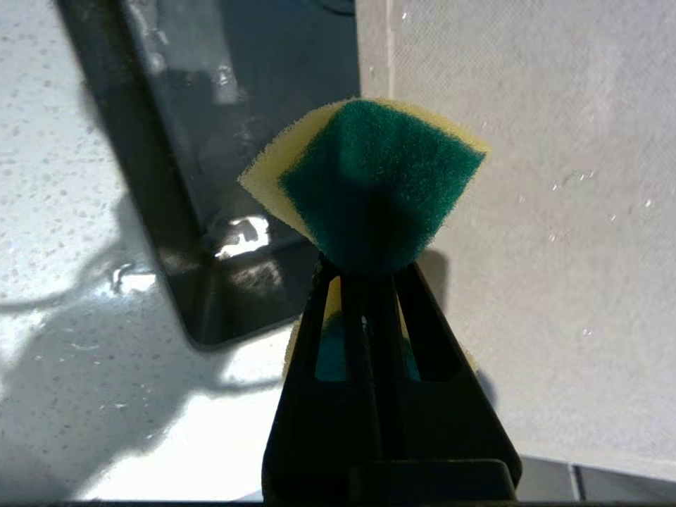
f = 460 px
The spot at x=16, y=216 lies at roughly 25.4 centimeters from the camera.
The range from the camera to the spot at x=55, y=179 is 25.8 centimeters.
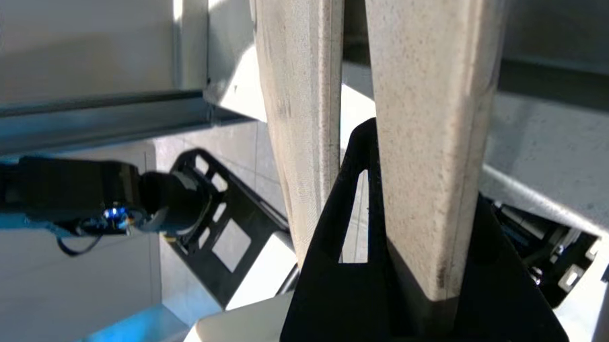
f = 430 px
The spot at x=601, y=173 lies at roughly 32.1 centimeters from the camera.
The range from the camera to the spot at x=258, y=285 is 60.1 centimeters.
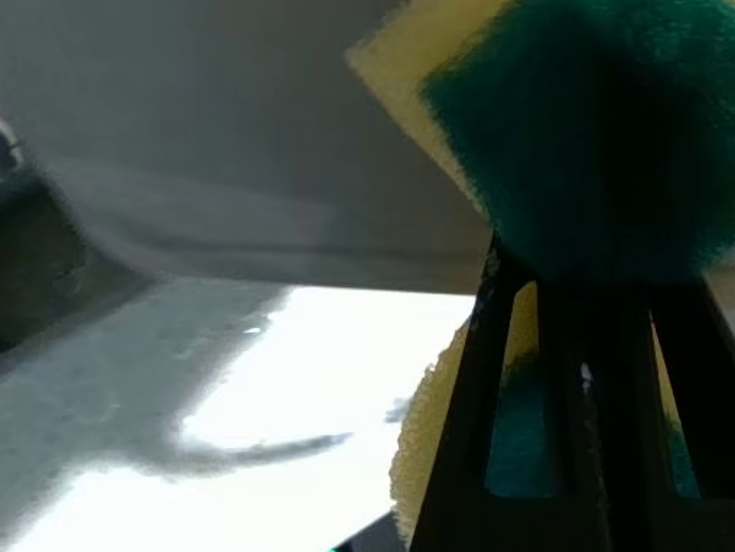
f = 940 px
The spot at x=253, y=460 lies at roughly 29.4 centimeters from the camera.
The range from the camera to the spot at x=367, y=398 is 29.7 centimeters.
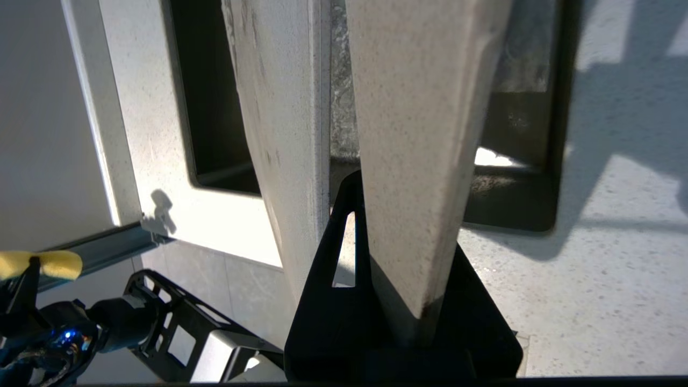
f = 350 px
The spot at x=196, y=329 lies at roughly 59.2 centimeters from the camera.
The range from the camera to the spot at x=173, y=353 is 61.9 centimeters.
